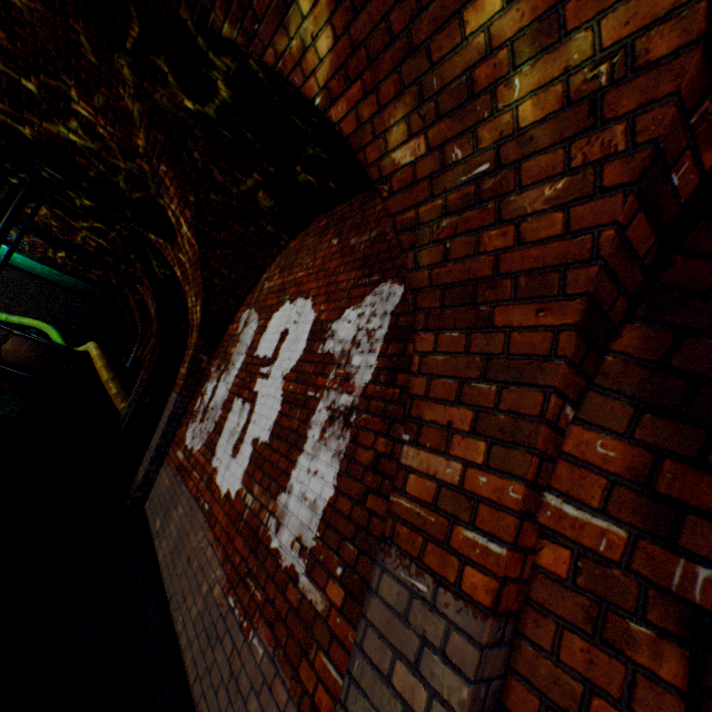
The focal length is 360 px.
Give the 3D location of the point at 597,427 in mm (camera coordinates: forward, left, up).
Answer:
(1036, -704, -209)

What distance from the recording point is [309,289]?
347cm

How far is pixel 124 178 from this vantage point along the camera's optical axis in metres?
4.32

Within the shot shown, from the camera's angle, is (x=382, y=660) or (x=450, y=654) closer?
(x=450, y=654)

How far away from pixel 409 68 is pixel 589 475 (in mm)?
1630

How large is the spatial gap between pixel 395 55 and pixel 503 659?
7.23 feet

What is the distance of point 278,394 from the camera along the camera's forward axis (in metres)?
3.07

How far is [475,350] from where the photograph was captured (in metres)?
1.29

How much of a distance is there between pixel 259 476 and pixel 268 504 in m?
0.31

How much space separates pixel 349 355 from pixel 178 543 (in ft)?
8.79

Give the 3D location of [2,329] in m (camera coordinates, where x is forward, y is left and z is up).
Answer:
(11.23, 11.15, 0.83)

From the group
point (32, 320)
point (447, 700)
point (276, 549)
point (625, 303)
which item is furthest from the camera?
point (32, 320)

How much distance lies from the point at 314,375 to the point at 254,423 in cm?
91

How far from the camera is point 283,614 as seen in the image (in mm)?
1941

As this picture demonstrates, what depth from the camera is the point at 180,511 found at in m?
3.77

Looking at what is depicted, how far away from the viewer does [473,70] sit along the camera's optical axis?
1254 millimetres

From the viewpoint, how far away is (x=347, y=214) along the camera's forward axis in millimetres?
3496

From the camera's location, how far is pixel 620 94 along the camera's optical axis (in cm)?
95

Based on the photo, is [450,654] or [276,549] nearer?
[450,654]

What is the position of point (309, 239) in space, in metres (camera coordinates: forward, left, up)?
(4.05, 0.53, 1.32)

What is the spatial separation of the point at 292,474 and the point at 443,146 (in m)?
2.08

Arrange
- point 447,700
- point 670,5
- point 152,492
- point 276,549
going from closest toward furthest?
1. point 670,5
2. point 447,700
3. point 276,549
4. point 152,492

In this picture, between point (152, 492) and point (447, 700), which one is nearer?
point (447, 700)
